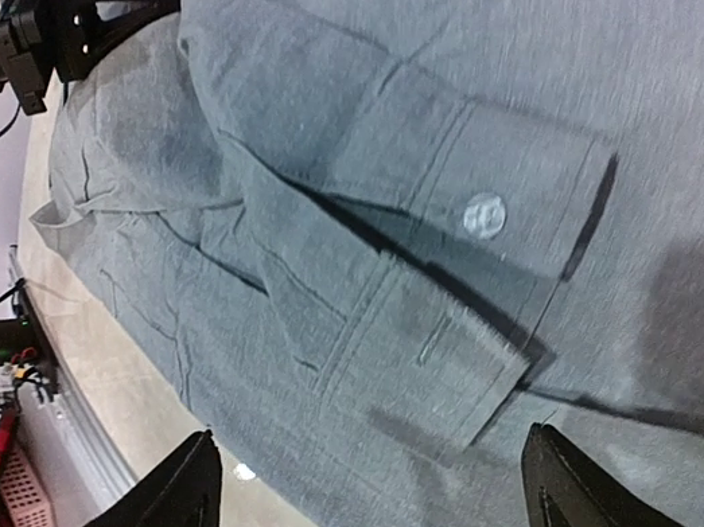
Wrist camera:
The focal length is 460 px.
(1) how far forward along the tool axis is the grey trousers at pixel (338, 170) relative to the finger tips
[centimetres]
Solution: roughly 9.3 cm
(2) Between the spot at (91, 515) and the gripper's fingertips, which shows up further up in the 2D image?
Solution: the gripper's fingertips
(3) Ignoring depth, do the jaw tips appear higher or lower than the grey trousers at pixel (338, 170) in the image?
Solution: lower
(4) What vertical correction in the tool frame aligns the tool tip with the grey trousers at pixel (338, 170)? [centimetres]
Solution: 3.5 cm up
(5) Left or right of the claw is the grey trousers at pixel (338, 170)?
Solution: left
